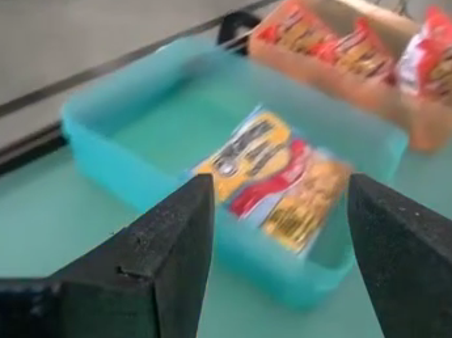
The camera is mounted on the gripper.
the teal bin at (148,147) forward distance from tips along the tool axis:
0.28 m
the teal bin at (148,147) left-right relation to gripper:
left
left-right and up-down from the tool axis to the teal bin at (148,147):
left 0.10 m, then down 0.11 m
